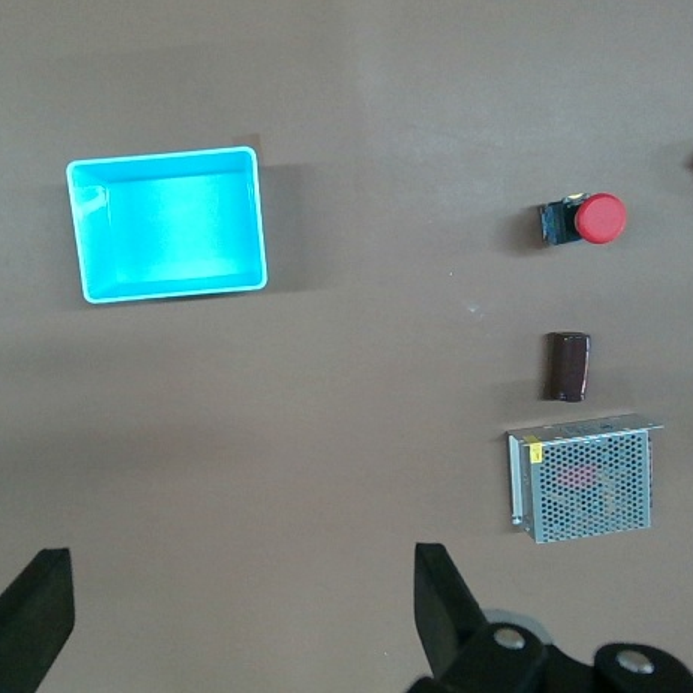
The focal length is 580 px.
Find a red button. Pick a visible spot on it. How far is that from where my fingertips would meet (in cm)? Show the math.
Where the fingertips would meet: at (246, 559), depth ≈ 16.4 cm
Red button: at (602, 214), depth ≈ 44.8 cm
Forward = object depth − fingertip depth = 44.8 − 16.4 = 28.4 cm
Right of the fingertips ≈ 25.9 cm
Down from the fingertips ≈ -16.0 cm
Straight-line distance = √(forward² + right² + down²) = √(28.4² + 25.9² + (-16.0)²) = 41.6 cm
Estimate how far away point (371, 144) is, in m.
0.51
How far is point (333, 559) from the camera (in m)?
0.57
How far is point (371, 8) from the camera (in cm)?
48.8
